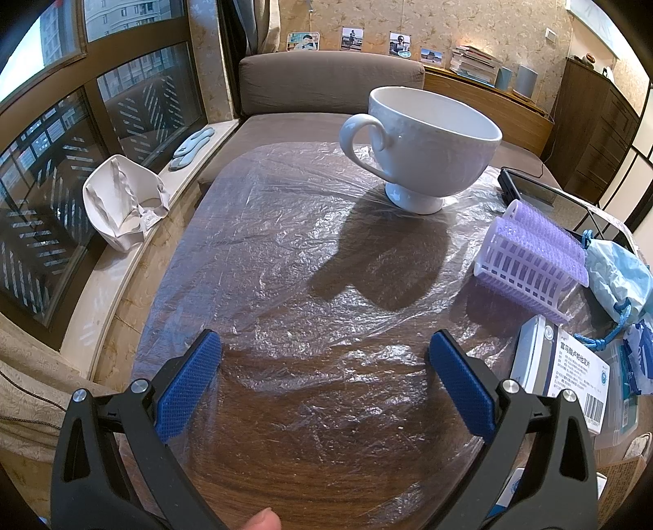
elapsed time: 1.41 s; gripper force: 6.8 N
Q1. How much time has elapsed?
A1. 1.41 s

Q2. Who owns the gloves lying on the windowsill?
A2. The photo can't show who owns the gloves.

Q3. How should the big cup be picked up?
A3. Grip it gently by its handle or rim and keep it upright, since it may be breakable.

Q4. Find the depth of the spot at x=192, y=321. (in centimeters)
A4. 11.6 cm

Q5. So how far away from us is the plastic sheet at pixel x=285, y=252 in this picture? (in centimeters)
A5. 14.3 cm

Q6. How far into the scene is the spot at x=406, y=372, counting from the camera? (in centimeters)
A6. 10.4 cm

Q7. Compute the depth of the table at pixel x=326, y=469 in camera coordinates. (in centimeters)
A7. 7.9 cm

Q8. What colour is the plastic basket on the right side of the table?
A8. Light purple

